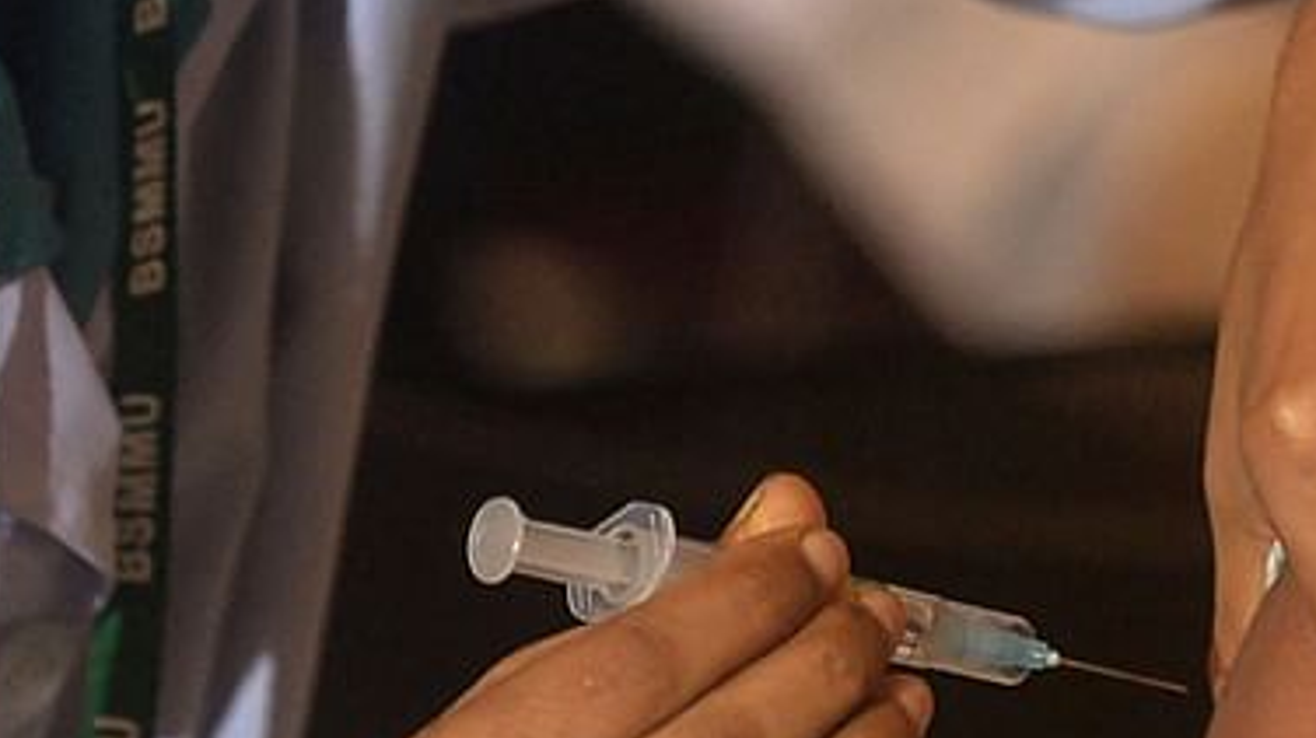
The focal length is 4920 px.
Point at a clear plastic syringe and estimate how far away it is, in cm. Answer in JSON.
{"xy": [666, 554], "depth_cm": 97.3}
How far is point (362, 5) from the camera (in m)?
1.147
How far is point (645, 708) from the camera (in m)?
0.928
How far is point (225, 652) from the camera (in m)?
1.213
